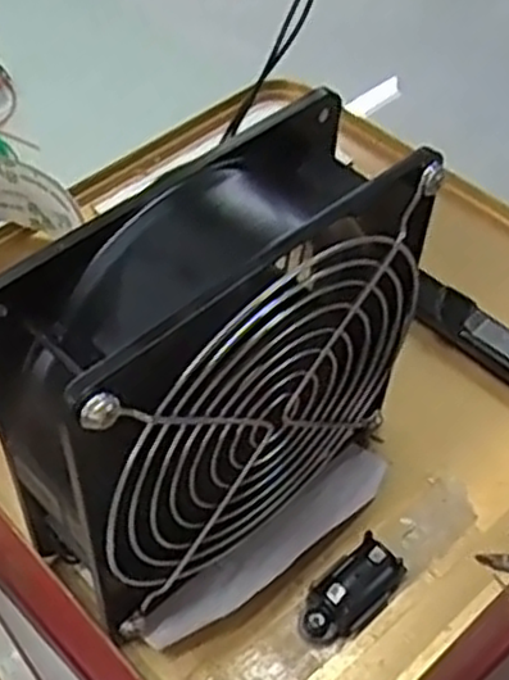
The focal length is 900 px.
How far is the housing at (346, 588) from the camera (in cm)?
26.9
